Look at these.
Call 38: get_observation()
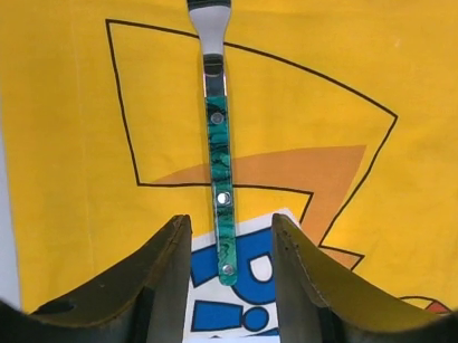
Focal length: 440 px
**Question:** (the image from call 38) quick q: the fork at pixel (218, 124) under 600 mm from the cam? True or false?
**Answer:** true

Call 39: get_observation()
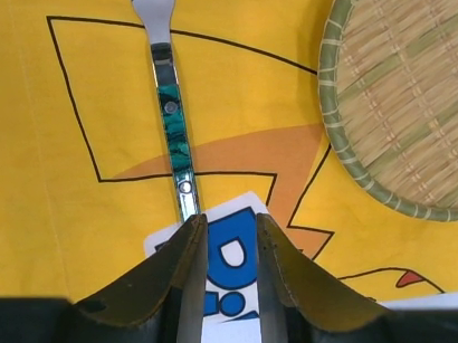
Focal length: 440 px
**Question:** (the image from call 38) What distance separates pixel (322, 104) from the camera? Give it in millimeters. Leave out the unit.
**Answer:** 248

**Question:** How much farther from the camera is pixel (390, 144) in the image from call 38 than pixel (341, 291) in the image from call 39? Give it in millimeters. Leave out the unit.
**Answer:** 175

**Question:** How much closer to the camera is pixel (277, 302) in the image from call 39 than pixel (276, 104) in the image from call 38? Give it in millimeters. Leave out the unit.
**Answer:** 168

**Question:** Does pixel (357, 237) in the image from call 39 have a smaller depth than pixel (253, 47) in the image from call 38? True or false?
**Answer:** false

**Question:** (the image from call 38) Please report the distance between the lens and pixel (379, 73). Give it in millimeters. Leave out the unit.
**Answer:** 246

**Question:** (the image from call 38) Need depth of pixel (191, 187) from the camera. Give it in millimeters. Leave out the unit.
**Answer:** 254

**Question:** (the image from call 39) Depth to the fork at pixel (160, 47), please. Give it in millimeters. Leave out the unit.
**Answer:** 231

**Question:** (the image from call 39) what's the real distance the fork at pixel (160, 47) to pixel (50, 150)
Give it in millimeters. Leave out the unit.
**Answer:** 83

